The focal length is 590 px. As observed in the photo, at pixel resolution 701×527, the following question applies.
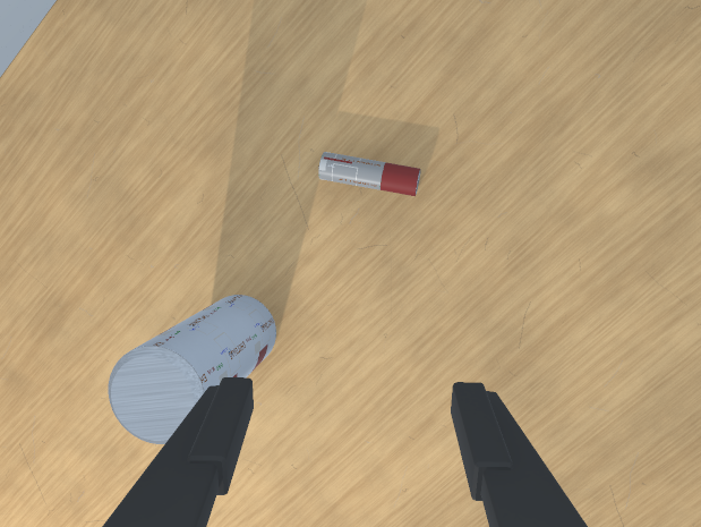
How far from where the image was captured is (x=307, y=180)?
0.40m

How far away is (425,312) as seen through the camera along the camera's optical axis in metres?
0.41

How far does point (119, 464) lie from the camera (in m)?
0.47

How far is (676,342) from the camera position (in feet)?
1.25

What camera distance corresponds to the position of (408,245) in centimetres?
40.0

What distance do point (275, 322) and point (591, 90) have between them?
260 mm

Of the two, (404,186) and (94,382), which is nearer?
(404,186)

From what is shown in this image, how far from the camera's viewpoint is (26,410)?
1.548ft

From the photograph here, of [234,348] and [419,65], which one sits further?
[419,65]

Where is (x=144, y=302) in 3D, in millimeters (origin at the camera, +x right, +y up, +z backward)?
(-154, -29, -439)

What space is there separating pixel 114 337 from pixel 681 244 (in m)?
0.40

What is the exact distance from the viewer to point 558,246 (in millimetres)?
383

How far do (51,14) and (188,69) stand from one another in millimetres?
108

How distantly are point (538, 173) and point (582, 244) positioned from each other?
0.177ft

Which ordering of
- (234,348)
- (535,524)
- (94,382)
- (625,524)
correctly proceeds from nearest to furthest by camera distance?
(535,524), (234,348), (625,524), (94,382)

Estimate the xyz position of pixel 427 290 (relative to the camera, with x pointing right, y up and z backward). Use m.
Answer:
(0.053, -0.019, -0.402)

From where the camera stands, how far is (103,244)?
0.44 meters
